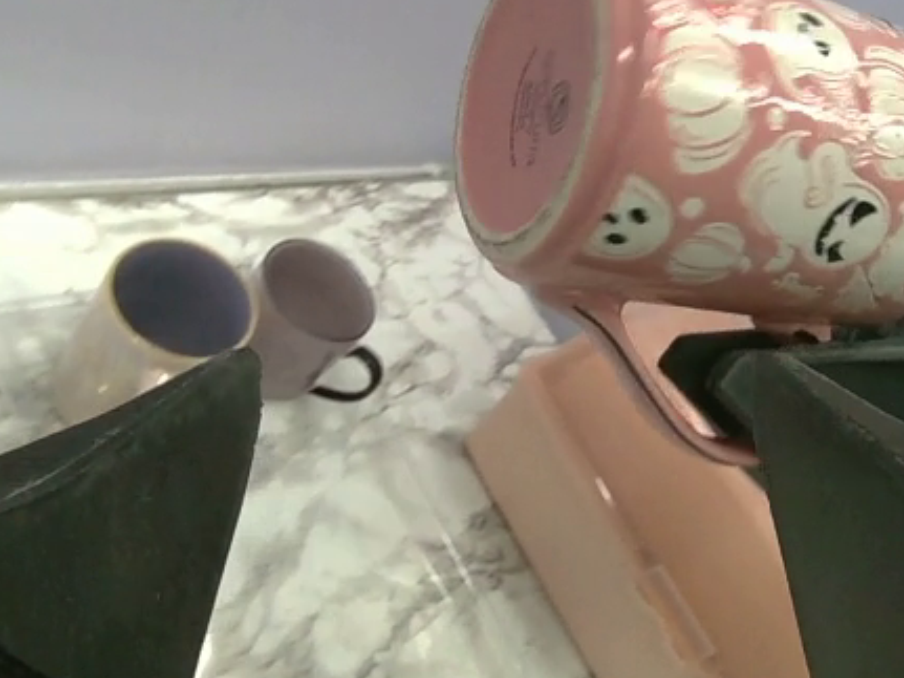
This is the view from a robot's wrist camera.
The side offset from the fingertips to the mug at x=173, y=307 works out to 22 centimeters left.
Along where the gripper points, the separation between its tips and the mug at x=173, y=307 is 22 centimeters.
